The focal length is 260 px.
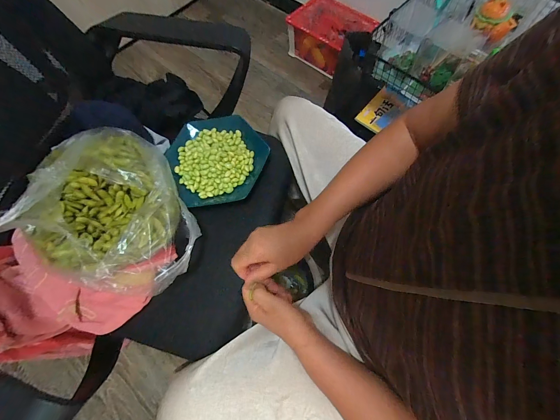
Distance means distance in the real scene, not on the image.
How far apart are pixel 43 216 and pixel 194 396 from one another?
33.2 centimetres

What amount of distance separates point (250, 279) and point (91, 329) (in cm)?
26.8

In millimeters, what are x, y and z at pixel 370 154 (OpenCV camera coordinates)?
(131, -80, 369)

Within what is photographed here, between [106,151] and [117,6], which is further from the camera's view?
[117,6]

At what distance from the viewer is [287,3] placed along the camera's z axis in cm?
124.4

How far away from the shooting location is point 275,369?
367mm

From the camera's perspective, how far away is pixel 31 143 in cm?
54.9

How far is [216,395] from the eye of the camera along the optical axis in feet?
1.13

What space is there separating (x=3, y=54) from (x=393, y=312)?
0.67 meters

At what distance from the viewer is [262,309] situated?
0.37 meters

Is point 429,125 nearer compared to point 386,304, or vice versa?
point 386,304

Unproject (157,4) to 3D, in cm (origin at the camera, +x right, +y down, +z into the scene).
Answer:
(-56.4, -94.9, 121.6)

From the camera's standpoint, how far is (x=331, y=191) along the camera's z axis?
379 millimetres

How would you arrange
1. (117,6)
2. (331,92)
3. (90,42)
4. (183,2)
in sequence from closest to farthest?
(90,42), (331,92), (117,6), (183,2)

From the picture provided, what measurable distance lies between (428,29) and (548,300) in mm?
471

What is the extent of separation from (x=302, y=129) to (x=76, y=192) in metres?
0.42

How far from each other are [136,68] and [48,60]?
2.750 feet

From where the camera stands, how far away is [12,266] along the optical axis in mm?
442

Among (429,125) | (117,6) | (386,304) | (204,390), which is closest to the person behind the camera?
(386,304)

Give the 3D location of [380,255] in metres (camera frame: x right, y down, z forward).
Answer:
(0.117, 0.053, 0.297)

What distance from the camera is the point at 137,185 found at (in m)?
0.45

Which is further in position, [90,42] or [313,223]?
[90,42]

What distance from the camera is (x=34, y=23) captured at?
0.42 meters
